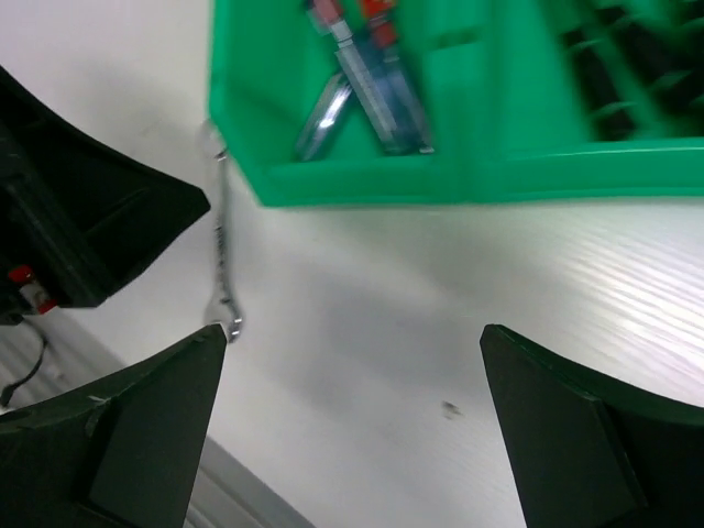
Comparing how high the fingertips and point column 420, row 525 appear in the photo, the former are higher.
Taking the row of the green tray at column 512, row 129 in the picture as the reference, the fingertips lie below it.
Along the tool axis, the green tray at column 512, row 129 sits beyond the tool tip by 12.0 centimetres.
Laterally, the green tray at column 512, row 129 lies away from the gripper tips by 8.3 centimetres to the right.
